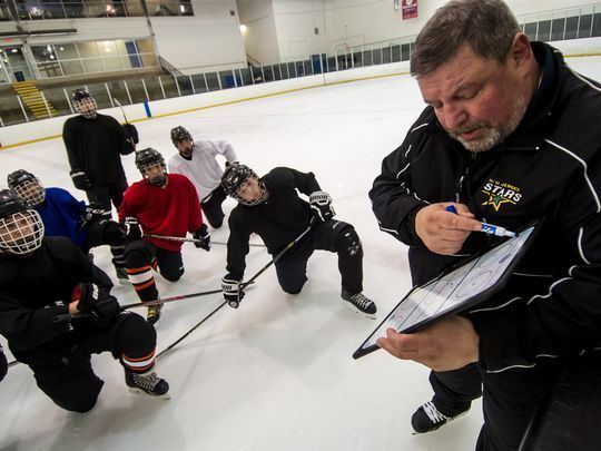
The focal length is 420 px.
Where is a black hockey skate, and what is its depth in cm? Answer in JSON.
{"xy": [430, 418], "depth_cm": 174.2}
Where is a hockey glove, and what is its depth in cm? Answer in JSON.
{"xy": [96, 303], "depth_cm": 198.5}
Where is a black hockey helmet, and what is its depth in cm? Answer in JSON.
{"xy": [239, 183], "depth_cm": 249.6}
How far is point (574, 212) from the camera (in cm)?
114.3
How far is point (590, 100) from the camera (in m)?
1.146
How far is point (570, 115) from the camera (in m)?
1.155
